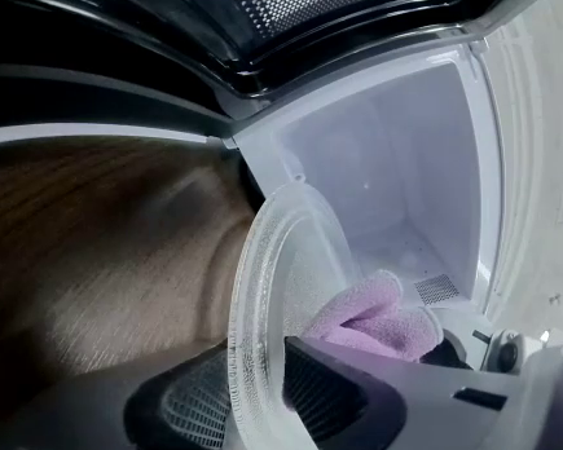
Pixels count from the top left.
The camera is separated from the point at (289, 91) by 118 millimeters.
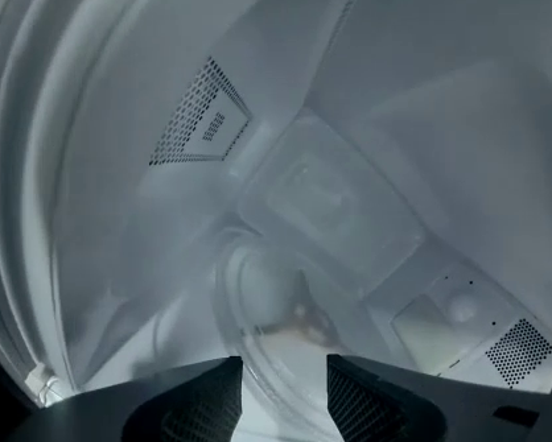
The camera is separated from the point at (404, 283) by 267 millimeters.
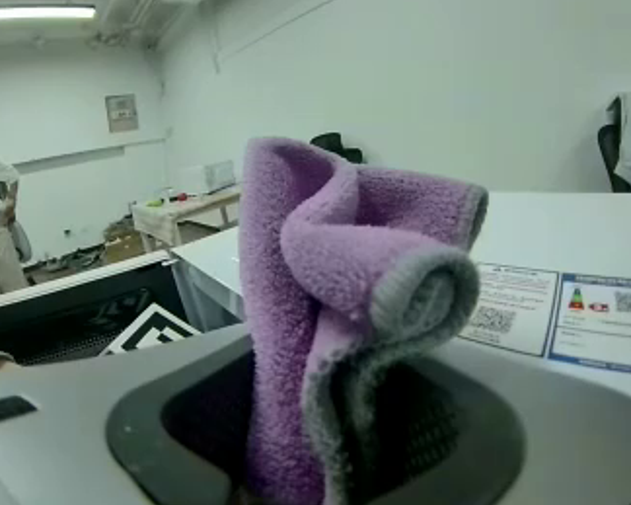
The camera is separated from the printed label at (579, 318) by 100 millimeters.
